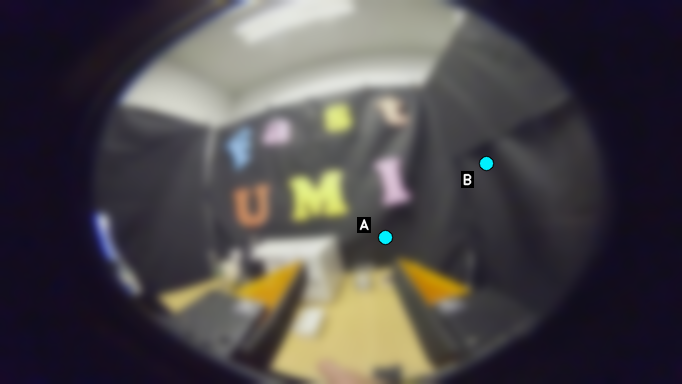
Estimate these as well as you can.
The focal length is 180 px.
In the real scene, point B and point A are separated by 72 cm, point to point.
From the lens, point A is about 94 cm away.
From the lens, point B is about 61 cm away.
